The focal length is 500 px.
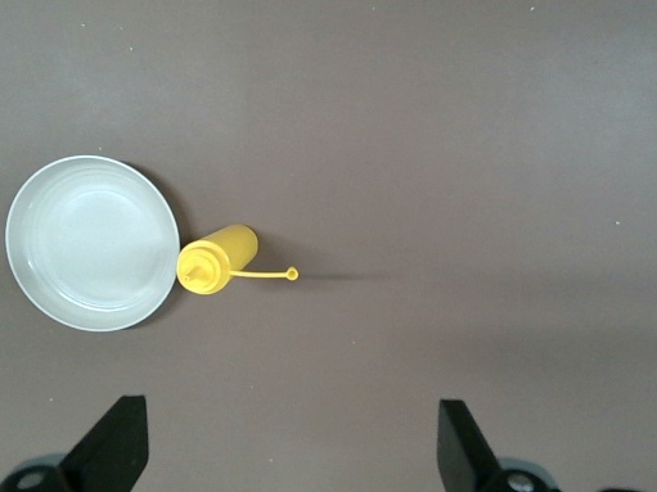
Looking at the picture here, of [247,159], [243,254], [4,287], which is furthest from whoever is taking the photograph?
[4,287]

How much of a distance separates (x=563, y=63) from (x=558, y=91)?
0.030 meters

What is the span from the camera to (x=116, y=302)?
57.5cm

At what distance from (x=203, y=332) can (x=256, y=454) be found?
165 millimetres

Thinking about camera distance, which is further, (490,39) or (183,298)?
(183,298)

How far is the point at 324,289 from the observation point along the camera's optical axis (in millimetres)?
570

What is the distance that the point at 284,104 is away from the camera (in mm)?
539

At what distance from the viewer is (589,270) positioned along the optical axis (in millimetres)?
555

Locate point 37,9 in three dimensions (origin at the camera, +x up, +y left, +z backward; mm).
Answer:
(260, 319, -533)

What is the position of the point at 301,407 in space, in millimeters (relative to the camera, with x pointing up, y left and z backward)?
(-192, 32, -597)

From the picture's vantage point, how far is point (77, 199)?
561 millimetres

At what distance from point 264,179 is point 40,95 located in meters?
0.269

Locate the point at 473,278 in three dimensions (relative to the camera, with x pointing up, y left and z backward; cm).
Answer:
(-3.6, -16.4, -56.1)

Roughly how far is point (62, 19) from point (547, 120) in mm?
540

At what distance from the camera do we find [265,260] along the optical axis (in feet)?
1.864

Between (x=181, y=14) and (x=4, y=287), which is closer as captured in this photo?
(x=181, y=14)

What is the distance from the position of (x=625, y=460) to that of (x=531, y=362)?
168mm

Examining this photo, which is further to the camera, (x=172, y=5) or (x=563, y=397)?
(x=563, y=397)

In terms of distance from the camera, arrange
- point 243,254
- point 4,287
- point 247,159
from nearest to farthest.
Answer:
point 243,254, point 247,159, point 4,287

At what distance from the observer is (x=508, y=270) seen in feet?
1.832

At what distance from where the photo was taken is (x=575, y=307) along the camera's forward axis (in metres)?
0.563

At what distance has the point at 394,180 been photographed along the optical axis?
0.547 meters

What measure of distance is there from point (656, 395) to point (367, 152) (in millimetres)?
437
